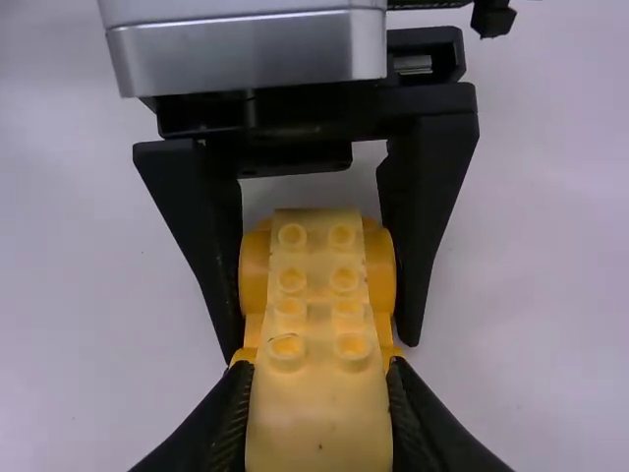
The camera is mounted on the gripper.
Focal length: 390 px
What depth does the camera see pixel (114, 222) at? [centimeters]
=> 18.9
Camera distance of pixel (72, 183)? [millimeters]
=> 205
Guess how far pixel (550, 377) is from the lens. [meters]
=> 0.140
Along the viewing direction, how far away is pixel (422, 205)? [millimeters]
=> 116
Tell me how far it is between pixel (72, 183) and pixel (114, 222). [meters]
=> 0.042
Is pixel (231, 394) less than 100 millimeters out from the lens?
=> yes
